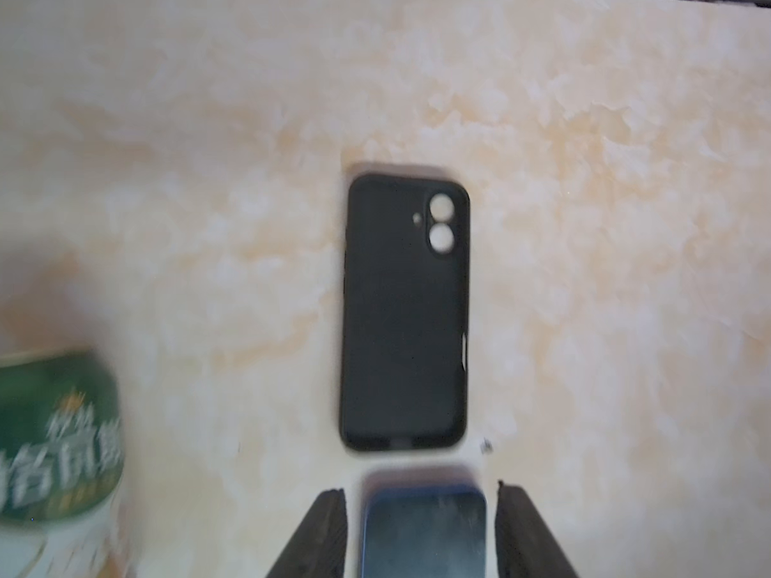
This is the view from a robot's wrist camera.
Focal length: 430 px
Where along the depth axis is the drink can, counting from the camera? 14.6 cm
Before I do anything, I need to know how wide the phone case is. 7.8 cm
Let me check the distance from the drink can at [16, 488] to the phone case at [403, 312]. 17.6 cm
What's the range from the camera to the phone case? 25.7 cm
